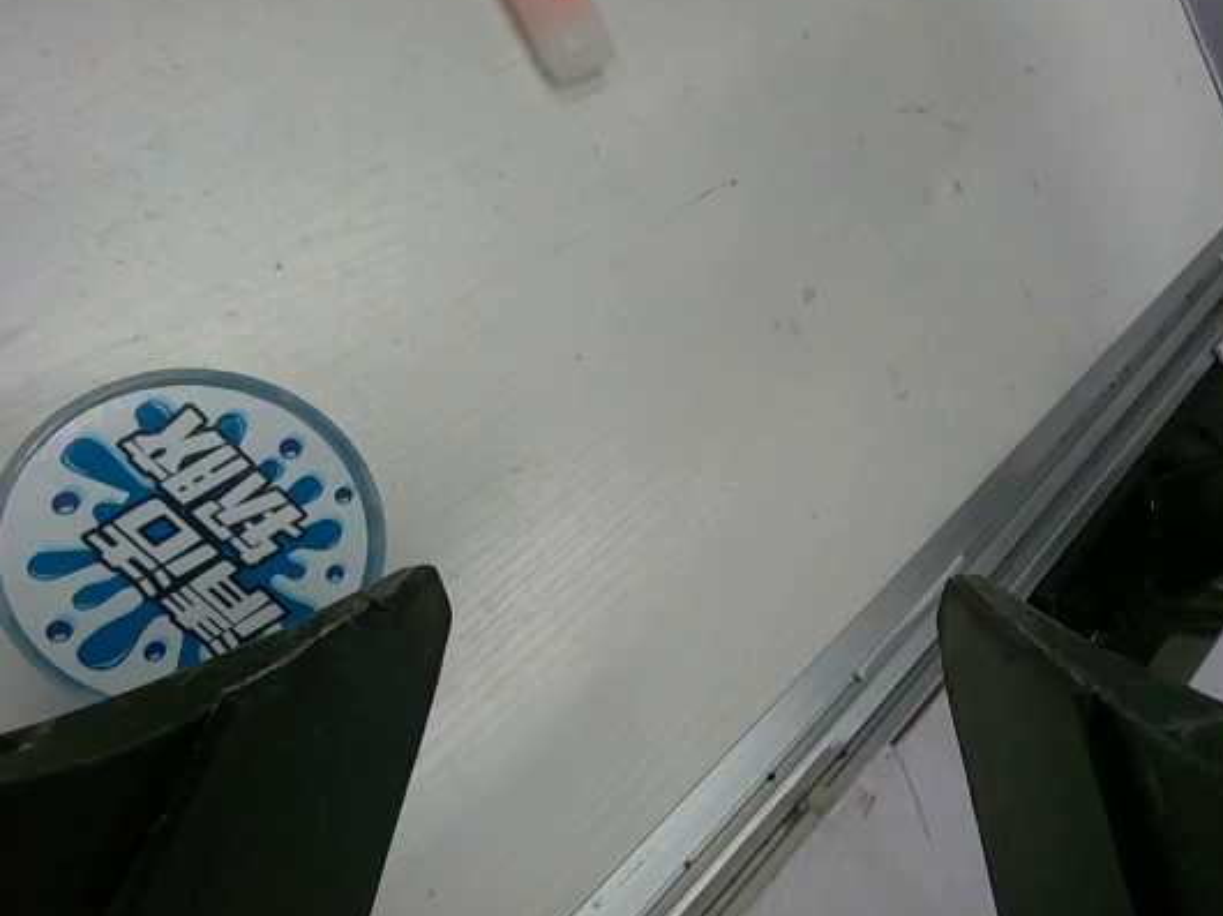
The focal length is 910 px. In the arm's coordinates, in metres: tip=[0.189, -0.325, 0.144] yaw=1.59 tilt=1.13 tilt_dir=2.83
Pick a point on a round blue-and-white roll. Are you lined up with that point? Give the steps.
Round blue-and-white roll: pixel (185, 534)
Spot straight below the gripper: (446, 603)
Gap right in the picture ~ -0.070 m
Gap up in the picture ~ 0.009 m
Picture right, in the arm's axes = (cos(yaw), sin(yaw)) = (cos(1.59), sin(1.59)) = (-0.019, 1.000)
Picture up, in the arm's axes = (-sin(yaw), cos(yaw)) = (-1.000, -0.019)
Move = gap right * picture right + gap up * picture up = -0.070 * (-0.019, 1.000) + 0.009 * (-1.000, -0.019) = (-0.008, -0.070) m
Goal = tip + move = (0.189, -0.325) + (-0.008, -0.070) = (0.181, -0.395) m
Distance to move = sqrt((-0.008)**2 + (-0.070)**2) = 0.070 m
Lined up (within 0.02 m)? 0.070 >= 0.02, so no
